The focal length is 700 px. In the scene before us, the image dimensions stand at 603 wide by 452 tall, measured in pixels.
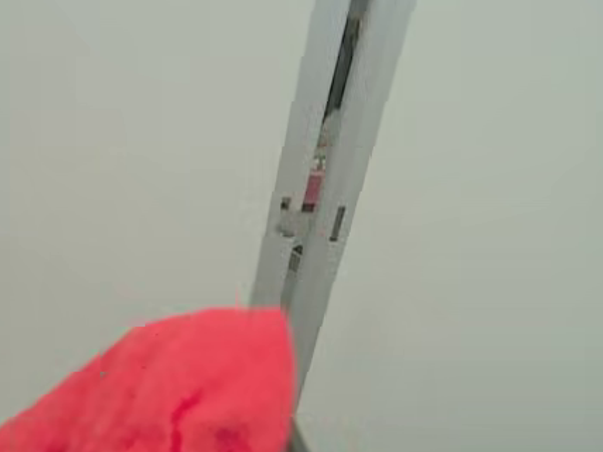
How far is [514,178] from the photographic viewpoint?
27.66 inches

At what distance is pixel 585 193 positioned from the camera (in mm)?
731

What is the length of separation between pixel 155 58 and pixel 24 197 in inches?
6.36

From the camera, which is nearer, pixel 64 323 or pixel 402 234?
pixel 64 323

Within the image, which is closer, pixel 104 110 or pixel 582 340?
pixel 104 110

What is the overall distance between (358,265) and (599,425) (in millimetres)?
377

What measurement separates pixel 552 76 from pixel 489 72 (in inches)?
2.45

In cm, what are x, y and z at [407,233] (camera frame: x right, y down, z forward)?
(10.0, 0.8, 69.0)

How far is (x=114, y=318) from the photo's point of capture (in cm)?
62.5

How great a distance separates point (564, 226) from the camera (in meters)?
0.74

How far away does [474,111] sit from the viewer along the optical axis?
669mm

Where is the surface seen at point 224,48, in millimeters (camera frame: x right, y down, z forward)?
(-64, -147, 587)

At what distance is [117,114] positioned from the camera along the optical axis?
0.57m

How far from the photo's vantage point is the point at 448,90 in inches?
25.84

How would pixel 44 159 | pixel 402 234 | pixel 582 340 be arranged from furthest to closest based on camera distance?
pixel 582 340 > pixel 402 234 > pixel 44 159

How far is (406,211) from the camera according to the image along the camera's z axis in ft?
2.24

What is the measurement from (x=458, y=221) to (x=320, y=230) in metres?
0.14

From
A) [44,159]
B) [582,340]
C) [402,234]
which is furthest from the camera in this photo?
[582,340]

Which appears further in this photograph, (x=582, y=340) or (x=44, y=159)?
(x=582, y=340)

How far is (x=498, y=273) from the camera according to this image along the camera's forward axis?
28.86 inches

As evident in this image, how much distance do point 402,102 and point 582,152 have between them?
19.3 cm

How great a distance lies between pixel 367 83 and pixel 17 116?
0.30 meters

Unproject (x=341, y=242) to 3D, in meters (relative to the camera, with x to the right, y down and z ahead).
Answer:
(0.037, 0.017, 0.676)
